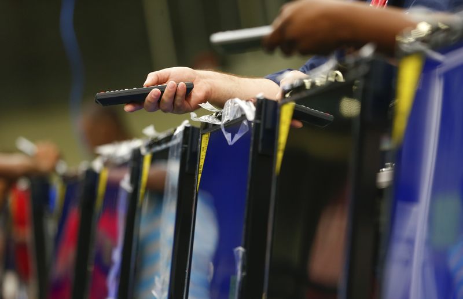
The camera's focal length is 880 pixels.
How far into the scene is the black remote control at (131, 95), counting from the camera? Somewhere near 61.3 inches.
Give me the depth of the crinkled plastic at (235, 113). Roughly 58.3 inches from the viewpoint.
